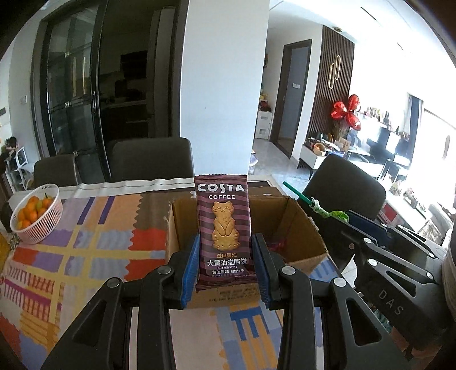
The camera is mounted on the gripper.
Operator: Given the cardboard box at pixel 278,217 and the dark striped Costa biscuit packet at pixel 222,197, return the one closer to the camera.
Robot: the dark striped Costa biscuit packet
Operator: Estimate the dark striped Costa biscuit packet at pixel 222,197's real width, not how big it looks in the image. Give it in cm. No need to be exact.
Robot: 4cm
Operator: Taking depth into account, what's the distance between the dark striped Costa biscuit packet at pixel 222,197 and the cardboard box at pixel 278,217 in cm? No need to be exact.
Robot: 26cm
